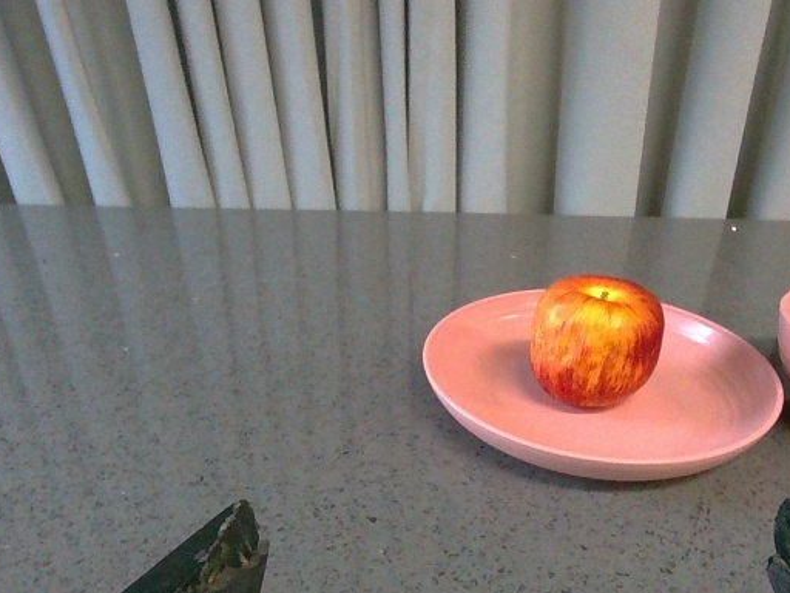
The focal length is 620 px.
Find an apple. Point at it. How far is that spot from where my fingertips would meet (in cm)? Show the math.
Where the fingertips would meet: pixel (504, 509), depth ≈ 10.2 cm
Apple: pixel (596, 343), depth ≈ 30.5 cm
Forward = object depth - fingertip depth = 30.5 - 10.2 = 20.3 cm
Right of the fingertips ≈ 6.3 cm
Down from the fingertips ≈ -3.9 cm
Distance = √(forward² + right² + down²) = √(20.3² + 6.3² + (-3.9)²) = 21.6 cm
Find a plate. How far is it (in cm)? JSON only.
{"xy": [708, 400], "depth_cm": 34.9}
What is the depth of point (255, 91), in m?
0.65
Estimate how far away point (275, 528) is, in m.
0.26
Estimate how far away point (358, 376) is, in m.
0.38
